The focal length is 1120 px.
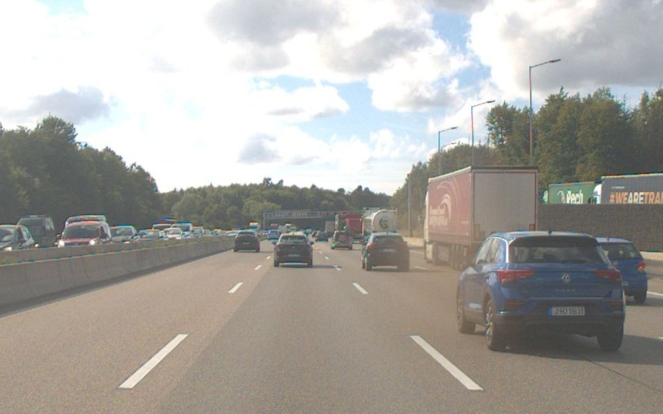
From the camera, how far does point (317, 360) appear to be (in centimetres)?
1372

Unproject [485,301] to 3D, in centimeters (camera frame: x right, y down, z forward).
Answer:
(217, 128, 1587)

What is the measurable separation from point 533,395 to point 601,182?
215 ft

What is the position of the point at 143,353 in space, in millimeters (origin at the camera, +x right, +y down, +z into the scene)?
(-2413, 1784, 14341)

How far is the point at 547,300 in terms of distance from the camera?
13.2 m

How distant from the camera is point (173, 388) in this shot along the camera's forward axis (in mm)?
11146

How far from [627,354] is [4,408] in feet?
25.8

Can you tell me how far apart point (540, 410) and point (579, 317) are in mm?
3575

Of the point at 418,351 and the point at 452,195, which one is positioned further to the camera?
the point at 452,195

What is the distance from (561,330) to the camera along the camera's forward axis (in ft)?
43.4

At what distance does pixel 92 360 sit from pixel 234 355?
1747mm

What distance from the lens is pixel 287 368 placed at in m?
12.8

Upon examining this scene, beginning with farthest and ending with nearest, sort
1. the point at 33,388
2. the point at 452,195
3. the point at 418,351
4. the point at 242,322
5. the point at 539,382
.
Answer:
the point at 452,195
the point at 242,322
the point at 418,351
the point at 539,382
the point at 33,388

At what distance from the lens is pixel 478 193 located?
4130 cm

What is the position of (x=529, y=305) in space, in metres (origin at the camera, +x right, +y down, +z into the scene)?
(2.33, 1.10, 13.24)

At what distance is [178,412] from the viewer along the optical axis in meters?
9.67

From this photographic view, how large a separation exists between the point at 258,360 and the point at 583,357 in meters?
4.05

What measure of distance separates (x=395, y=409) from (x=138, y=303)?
15.4 m

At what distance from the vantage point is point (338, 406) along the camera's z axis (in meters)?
9.89

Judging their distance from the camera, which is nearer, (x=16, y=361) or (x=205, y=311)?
(x=16, y=361)

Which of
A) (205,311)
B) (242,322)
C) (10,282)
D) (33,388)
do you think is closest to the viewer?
(33,388)

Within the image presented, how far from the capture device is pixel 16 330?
58.0 feet

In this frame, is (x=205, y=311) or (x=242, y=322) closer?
(x=242, y=322)
